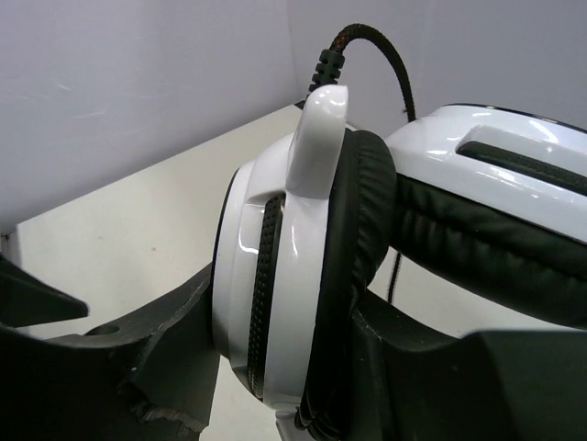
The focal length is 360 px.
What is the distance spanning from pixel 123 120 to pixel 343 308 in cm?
77.8

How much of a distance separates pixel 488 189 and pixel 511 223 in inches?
0.42

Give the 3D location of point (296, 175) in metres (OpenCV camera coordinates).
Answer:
(0.001, -0.014, 0.099)

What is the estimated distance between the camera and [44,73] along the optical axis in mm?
624

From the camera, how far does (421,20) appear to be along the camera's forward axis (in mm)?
542

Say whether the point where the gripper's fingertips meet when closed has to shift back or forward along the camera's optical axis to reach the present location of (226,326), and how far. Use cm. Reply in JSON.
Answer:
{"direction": "back", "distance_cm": 4.2}

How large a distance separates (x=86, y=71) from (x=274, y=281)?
0.74m

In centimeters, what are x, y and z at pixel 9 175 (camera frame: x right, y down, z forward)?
(-54.4, -9.7, 67.9)

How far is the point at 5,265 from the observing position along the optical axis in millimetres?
304

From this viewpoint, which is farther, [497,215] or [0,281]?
[0,281]

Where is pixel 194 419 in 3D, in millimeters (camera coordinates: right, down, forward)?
(-26, 52, 95)

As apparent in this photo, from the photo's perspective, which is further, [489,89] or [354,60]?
[354,60]

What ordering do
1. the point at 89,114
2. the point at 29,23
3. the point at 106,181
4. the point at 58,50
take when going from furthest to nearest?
1. the point at 106,181
2. the point at 89,114
3. the point at 58,50
4. the point at 29,23

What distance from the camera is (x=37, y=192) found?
72.3cm

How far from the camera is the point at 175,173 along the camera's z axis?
0.78m

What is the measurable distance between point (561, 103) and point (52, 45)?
77.5 cm

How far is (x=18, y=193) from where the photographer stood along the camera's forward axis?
705mm

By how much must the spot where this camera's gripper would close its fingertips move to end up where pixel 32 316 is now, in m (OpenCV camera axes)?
(-0.226, 0.064, 0.167)

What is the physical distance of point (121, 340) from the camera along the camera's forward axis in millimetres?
62

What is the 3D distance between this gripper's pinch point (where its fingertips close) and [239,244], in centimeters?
4.6

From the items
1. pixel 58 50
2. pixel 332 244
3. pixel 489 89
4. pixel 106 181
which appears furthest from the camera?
pixel 106 181

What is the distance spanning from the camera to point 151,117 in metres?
0.76

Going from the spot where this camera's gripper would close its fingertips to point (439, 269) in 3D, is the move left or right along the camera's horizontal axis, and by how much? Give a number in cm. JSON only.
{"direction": "right", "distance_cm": 4.9}

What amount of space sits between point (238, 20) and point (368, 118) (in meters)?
0.34

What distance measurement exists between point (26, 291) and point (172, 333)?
308 mm

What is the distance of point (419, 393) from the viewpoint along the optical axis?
5.4 centimetres

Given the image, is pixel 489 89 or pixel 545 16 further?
pixel 489 89
